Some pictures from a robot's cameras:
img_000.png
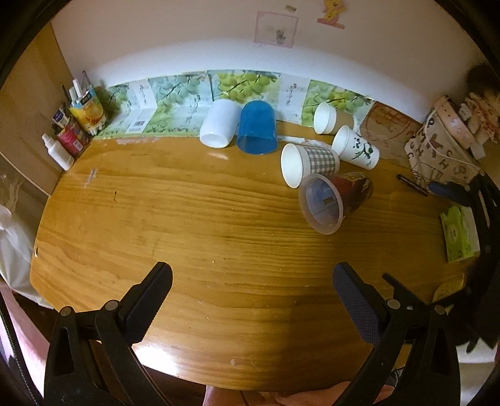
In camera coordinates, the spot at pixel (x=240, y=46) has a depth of 10.4in.
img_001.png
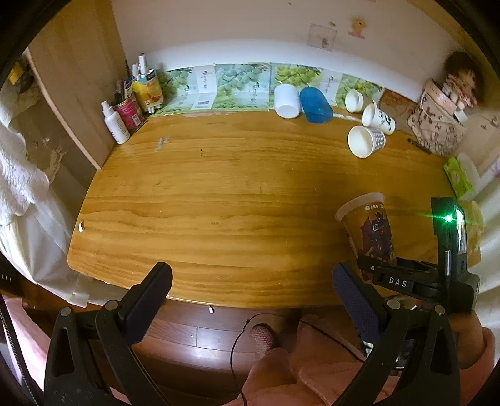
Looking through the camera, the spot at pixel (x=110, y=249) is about 11.2in away.
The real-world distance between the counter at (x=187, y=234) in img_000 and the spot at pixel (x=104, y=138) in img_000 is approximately 15.0in.
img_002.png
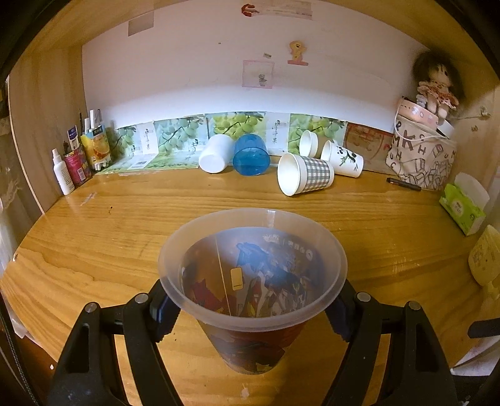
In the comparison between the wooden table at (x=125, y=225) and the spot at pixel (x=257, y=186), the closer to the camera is the wooden table at (x=125, y=225).
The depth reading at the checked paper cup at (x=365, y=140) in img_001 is 13.7in.
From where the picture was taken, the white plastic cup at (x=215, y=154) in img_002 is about 14.1in away.
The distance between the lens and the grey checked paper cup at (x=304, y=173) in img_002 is 11.3in.
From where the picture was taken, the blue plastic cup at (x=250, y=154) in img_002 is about 13.9in away.
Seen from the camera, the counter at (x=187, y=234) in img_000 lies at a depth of 11.3in.
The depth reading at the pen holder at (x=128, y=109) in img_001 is 14.7in.
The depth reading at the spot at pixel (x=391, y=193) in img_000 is 13.1in.
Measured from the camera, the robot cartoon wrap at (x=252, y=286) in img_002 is 4.4in away.
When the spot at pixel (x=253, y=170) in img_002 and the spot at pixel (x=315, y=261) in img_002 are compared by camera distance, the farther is the spot at pixel (x=253, y=170) in img_002.
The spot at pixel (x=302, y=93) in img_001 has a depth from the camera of 16.4in.
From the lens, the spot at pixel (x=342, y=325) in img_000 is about 9.2in away.
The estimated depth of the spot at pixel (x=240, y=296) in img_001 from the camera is 10.1in.
